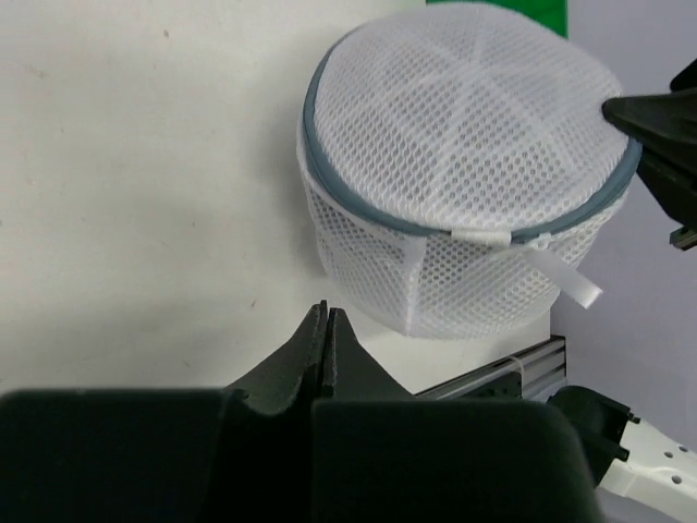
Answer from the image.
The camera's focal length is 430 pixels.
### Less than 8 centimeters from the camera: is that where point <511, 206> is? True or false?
false

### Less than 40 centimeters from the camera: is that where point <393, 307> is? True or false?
true

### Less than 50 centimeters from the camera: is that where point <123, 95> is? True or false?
true

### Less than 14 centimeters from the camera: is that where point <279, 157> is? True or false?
false

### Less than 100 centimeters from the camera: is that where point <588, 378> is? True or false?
true

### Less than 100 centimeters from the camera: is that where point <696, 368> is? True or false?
true

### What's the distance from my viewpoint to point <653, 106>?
20.4 centimeters

